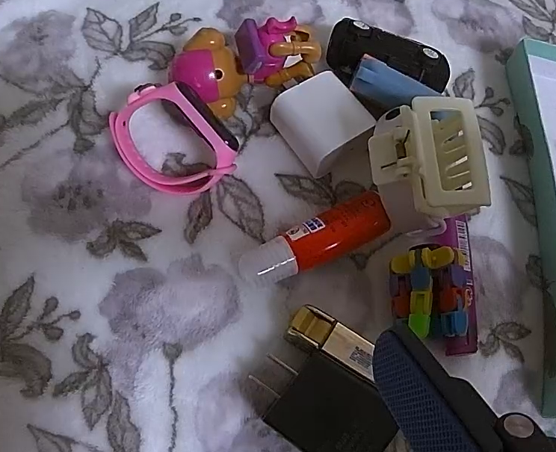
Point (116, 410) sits 19 centimeters from the camera.
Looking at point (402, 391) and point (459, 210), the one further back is point (459, 210).
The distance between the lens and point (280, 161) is 25 centimeters.
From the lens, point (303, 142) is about 23 centimeters away.
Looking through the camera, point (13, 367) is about 19 centimeters away.
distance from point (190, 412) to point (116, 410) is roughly 3 centimeters
